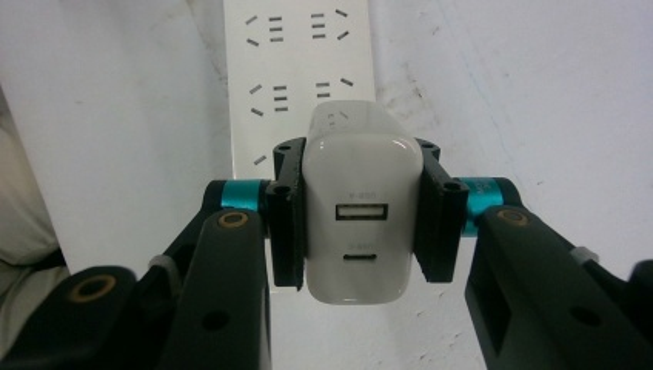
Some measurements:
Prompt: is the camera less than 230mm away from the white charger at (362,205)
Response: Yes.

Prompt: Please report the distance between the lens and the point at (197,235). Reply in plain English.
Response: The camera is separated from the point at (197,235) by 79mm.

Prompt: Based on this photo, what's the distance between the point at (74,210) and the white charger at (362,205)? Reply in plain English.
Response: From the point at (74,210) to the white charger at (362,205) it is 223mm.

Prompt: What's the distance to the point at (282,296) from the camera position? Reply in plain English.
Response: The z-distance from the camera to the point at (282,296) is 221mm.

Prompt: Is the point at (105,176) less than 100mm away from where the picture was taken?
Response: No.

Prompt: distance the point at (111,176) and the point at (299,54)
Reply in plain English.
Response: Measured point to point, the point at (111,176) and the point at (299,54) are 150mm apart.

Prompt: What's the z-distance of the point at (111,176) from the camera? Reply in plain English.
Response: In camera coordinates, the point at (111,176) has a depth of 225mm.

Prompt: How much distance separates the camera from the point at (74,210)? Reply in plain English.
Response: The point at (74,210) appears at a camera distance of 224mm.

